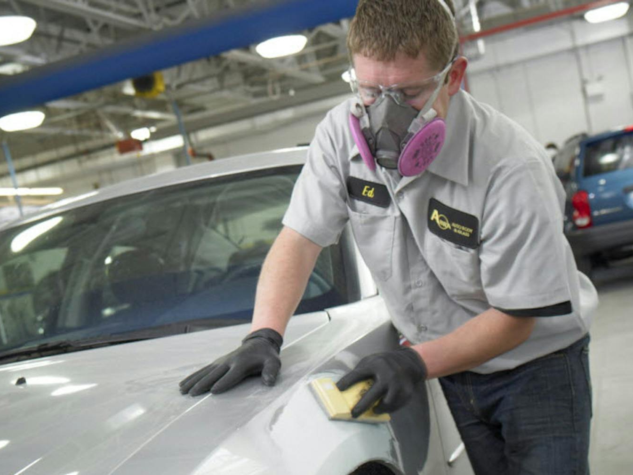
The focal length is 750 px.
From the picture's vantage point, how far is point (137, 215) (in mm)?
2284

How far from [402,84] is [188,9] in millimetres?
8376

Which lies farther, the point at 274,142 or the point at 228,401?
the point at 274,142

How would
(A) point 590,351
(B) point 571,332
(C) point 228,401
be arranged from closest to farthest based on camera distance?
(C) point 228,401, (B) point 571,332, (A) point 590,351

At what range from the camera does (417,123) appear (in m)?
1.45

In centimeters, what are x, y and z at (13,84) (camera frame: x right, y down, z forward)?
(-303, -153, 751)

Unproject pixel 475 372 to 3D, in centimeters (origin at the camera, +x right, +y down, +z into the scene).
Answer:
(36, 31, 171)

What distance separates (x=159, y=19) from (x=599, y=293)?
252 inches

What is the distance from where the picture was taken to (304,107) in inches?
688

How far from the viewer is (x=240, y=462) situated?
3.64ft

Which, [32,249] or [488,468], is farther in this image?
[32,249]

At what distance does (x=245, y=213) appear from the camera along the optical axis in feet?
7.34

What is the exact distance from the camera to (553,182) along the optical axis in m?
1.61

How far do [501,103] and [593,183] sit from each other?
10358 millimetres

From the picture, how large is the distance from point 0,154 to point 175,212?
17.0 meters

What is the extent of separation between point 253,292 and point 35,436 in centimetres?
82

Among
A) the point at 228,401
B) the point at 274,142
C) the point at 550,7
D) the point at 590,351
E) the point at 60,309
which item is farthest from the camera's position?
the point at 274,142

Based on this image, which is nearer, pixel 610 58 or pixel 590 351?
pixel 590 351

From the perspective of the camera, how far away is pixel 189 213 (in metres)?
2.25

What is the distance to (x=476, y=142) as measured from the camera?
1.55 meters

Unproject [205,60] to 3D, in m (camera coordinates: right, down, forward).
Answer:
(-2.04, -3.28, 13.83)

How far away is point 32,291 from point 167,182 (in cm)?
52

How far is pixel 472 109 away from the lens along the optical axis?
5.24ft
